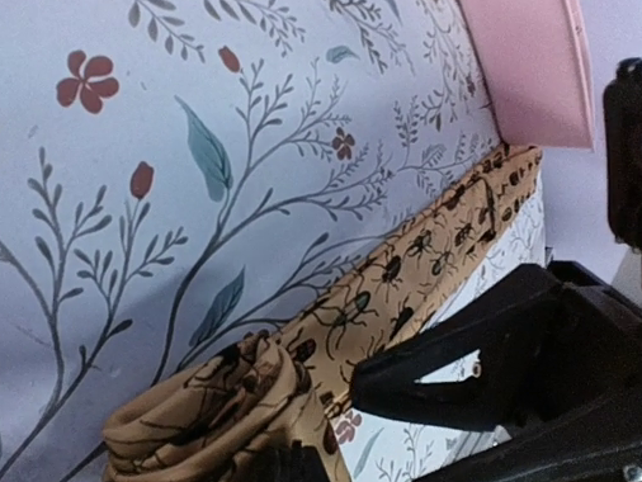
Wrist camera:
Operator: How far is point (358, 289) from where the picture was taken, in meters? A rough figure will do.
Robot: Around 0.16 m
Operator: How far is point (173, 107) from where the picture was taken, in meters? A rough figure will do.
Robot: Around 0.11 m
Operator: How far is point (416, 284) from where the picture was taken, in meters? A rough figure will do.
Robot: Around 0.20 m
